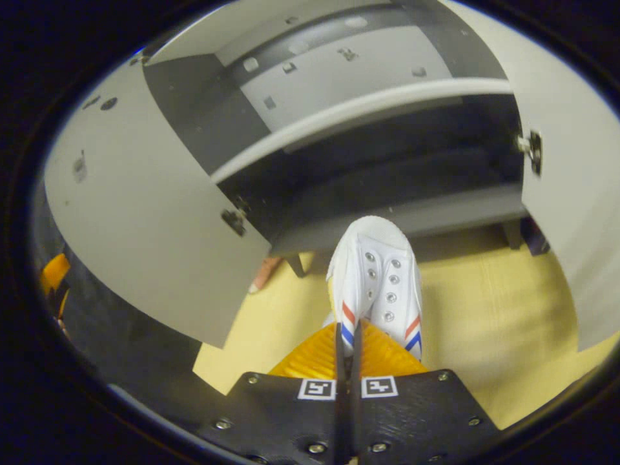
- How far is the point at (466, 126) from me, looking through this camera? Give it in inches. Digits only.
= 12.4
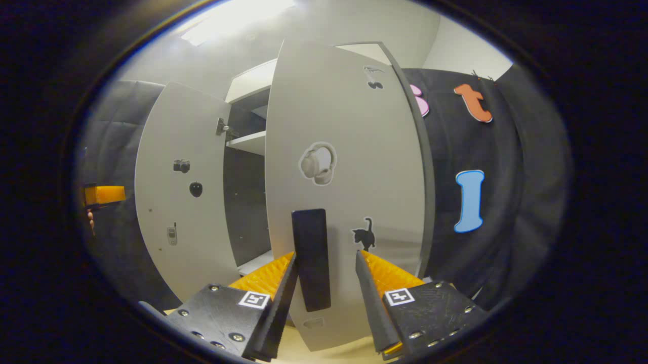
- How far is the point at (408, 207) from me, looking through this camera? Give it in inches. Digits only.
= 9.5
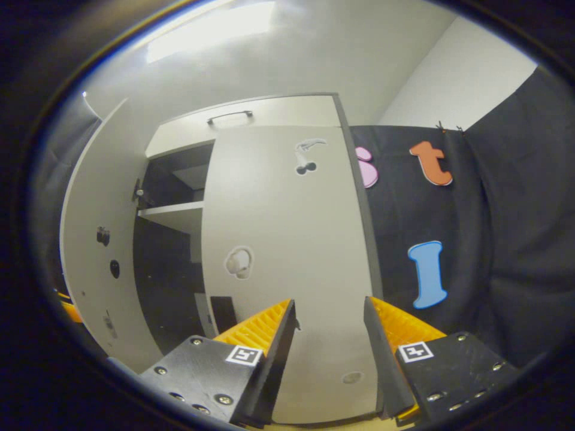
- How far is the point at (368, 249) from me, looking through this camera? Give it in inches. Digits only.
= 11.0
